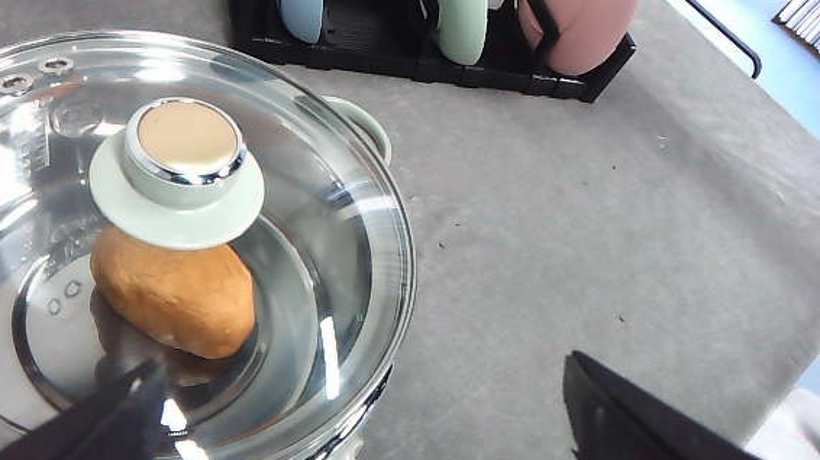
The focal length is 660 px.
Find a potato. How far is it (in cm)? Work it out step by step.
Position in the image: (174, 290)
Edge pixels: (96, 283), (254, 307)
Size in the image = sqrt((254 - 96)^2 + (307 - 283)^2) = 160 px
True size: about 8.1 cm
Distance = focal length * true size / size in the image = 660 * 8.1 / 160 = 33.4 cm
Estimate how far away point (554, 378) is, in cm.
50.1
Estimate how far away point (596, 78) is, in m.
0.718
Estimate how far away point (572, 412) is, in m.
0.120
